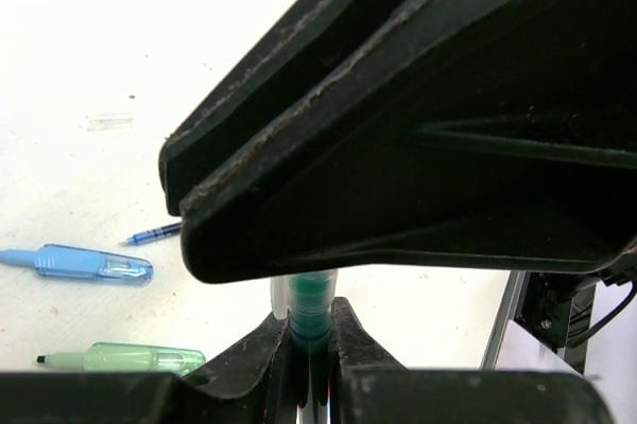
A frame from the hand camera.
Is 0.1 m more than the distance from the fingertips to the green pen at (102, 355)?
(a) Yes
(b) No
b
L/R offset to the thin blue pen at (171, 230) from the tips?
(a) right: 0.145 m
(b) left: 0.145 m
b
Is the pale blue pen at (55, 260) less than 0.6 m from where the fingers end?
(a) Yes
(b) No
a
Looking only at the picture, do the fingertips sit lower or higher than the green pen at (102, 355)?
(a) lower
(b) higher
b
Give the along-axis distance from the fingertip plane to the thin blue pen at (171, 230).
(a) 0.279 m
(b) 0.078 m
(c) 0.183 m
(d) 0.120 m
c
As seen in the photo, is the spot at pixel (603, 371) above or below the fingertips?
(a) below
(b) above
a
